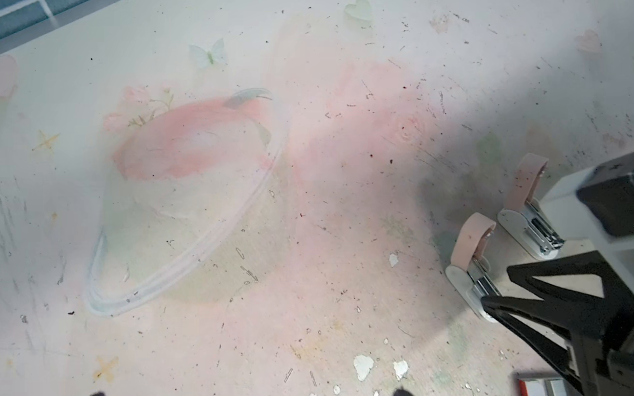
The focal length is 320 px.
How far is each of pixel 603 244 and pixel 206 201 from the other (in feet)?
0.917

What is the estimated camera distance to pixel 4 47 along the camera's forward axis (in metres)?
0.304

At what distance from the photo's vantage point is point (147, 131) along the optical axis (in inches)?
12.44

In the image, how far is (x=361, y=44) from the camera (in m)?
0.423

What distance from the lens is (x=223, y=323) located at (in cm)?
28.3

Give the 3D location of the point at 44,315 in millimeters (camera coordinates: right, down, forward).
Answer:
(-241, 97, 239)

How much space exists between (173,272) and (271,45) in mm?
268

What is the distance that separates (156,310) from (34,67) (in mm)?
281

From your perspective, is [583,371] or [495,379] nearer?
[583,371]

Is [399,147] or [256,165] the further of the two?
[399,147]

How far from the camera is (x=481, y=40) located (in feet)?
1.552

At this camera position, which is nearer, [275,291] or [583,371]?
[583,371]

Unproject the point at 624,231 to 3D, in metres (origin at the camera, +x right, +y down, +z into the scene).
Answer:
(0.152, 0.017, 0.203)

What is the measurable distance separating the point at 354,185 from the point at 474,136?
6.28 inches

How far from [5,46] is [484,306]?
546 mm

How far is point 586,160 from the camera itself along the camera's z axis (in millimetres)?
455

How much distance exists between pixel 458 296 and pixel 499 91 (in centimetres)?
24.3

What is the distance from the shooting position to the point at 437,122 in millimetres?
417

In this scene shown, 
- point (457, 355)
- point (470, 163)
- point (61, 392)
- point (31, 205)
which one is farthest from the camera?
point (470, 163)

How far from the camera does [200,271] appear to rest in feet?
0.953

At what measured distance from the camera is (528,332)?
0.279m

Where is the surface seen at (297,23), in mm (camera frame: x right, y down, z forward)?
(-28, -196, 409)

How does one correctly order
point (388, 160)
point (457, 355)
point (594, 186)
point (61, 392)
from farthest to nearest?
point (388, 160) > point (457, 355) > point (61, 392) > point (594, 186)
